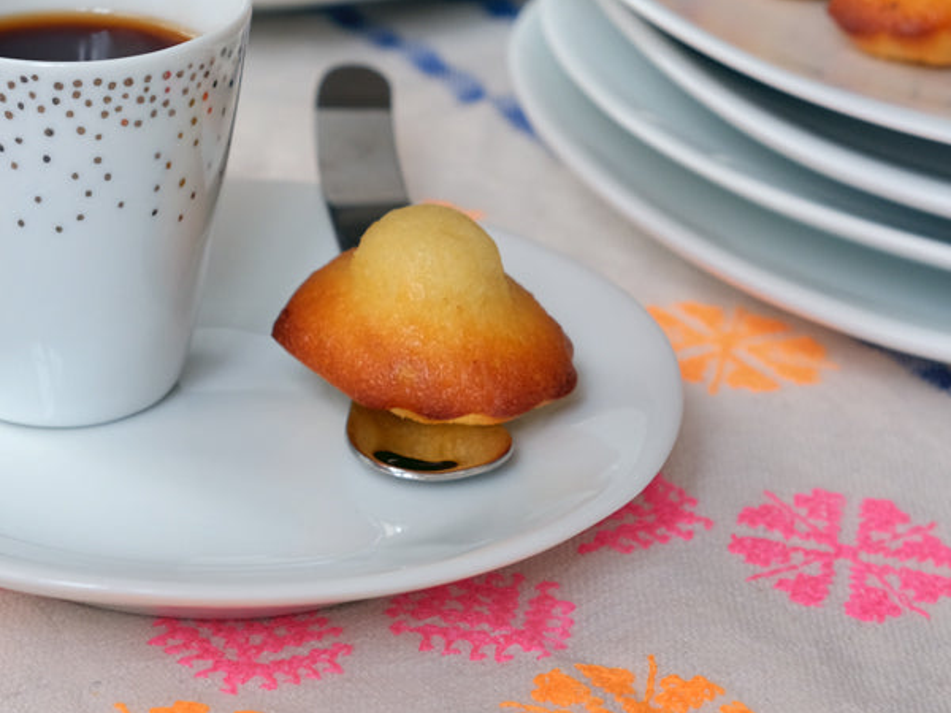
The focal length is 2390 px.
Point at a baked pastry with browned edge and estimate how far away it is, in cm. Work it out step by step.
Position in the image: (428, 325)
Edge pixels: (298, 287), (574, 369)
Apparent span = sqrt((574 - 298)^2 + (369 - 287)^2) = 288 px
Actual span: about 4.7 cm
Distance = focal length * actual span / apparent span = 2390 * 4.7 / 288 = 39.0 cm
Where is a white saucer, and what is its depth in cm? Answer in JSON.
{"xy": [195, 452], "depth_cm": 39.5}
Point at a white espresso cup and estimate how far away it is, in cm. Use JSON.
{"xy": [68, 163], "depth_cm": 38.1}
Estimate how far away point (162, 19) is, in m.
0.420
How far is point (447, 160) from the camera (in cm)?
52.3
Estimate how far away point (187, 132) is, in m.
0.391
